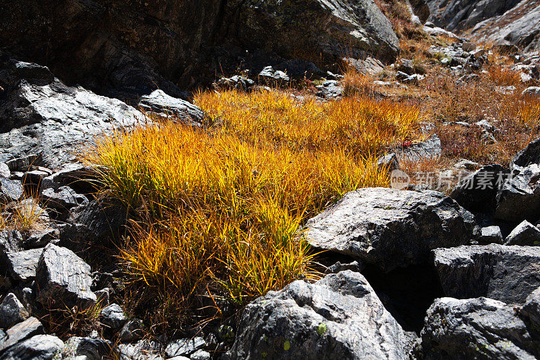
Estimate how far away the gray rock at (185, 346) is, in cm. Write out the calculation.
Edge pixels: (164, 349), (206, 344)
Physical span ≈ 30.9 cm
Span in the image = √((206 - 164)² + (349 - 344)²) = 42 px
Focal length ≈ 330 px
Distance from the camera = focal length × physical span / span in the image = 330 × 30.9 / 42 = 242.8 cm
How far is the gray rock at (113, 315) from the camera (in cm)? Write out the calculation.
Edge pixels: (100, 318), (126, 318)
Physical span ≈ 20.9 cm
Span in the image = 126 - 100 = 26 px
Distance from the camera = focal length × physical span / span in the image = 330 × 20.9 / 26 = 265.3 cm
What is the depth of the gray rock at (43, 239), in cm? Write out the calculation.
Edge pixels: (23, 242), (59, 234)
Physical span ≈ 36.0 cm
Span in the image = √((59 - 23)² + (242 - 234)²) = 37 px
Distance from the camera = focal length × physical span / span in the image = 330 × 36.0 / 37 = 321.1 cm
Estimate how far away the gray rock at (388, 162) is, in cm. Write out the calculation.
Edge pixels: (376, 163), (399, 163)
Physical span ≈ 31.6 cm
Span in the image = 399 - 376 = 23 px
Distance from the camera = focal length × physical span / span in the image = 330 × 31.6 / 23 = 453.4 cm
